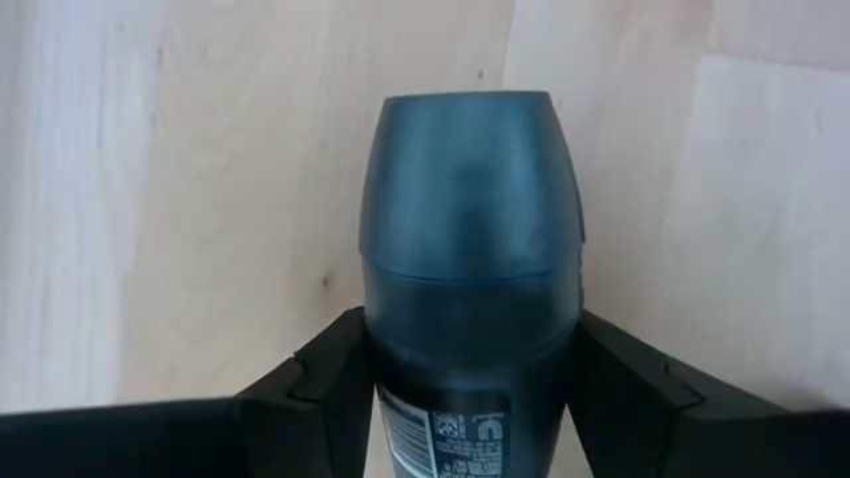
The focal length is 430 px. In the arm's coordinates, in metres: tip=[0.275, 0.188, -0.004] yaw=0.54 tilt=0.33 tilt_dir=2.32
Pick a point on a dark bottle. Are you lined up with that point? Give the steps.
Dark bottle: at (472, 267)
Where the gripper would land: (468, 318)
Error right in the image: about 0.000 m
Error up in the image: about 0.016 m
Image right, in the arm's axes = (cos(yaw), sin(yaw)) = (cos(0.54), sin(0.54)) = (0.858, 0.514)
Image up, in the arm's axes = (-sin(yaw), cos(yaw)) = (-0.514, 0.858)
Move = error right * image right + error up * image up = 0.000 * (0.858, 0.514) + 0.016 * (-0.514, 0.858) = (-0.008, 0.014) m
Target = tip + move = (0.275, 0.188) + (-0.008, 0.014) = (0.267, 0.202) m
Length of the move = sqrt((-0.008)^2 + 0.014^2) = 0.016 m
Lined up (within 0.02 m)? 0.016 < 0.02, so yes
